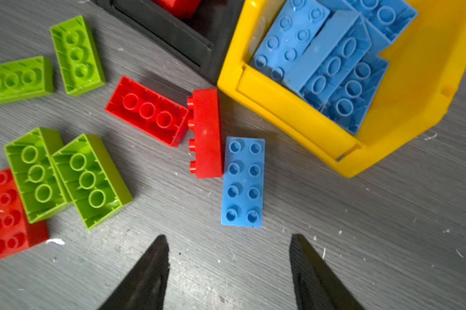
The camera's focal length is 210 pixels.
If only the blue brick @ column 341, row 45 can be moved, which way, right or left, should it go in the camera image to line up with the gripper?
left
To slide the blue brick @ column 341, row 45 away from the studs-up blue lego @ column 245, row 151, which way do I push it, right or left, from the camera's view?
right
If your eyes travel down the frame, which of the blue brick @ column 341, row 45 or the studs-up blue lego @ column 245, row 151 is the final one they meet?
the studs-up blue lego
